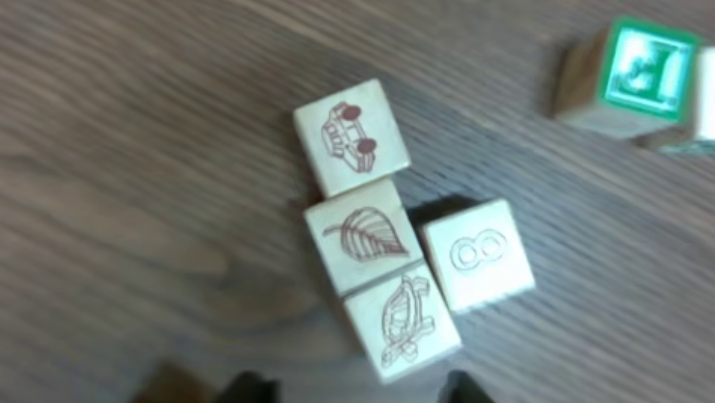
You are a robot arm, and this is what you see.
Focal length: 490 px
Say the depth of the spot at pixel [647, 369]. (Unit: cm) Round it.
19 cm
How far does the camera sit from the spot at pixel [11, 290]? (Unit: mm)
178 mm
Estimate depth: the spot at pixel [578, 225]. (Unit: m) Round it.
0.20 m
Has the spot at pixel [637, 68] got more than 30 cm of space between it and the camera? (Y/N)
N
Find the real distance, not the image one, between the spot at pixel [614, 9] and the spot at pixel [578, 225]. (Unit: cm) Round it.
9 cm
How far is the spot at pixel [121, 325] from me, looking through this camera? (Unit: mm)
180 mm
